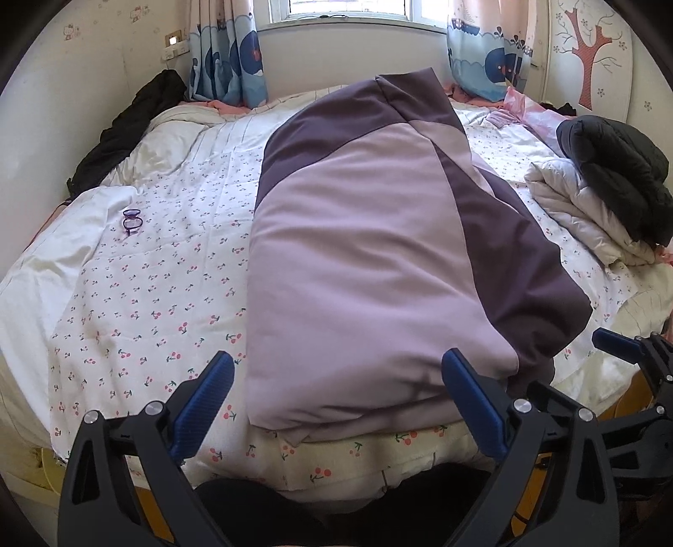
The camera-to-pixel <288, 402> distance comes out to 13 cm.
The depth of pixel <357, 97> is 24 cm.
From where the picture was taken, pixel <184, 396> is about 8 cm away.
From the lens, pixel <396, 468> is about 17 cm away.
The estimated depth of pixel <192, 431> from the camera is 7 cm.
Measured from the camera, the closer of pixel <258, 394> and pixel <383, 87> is pixel <258, 394>.
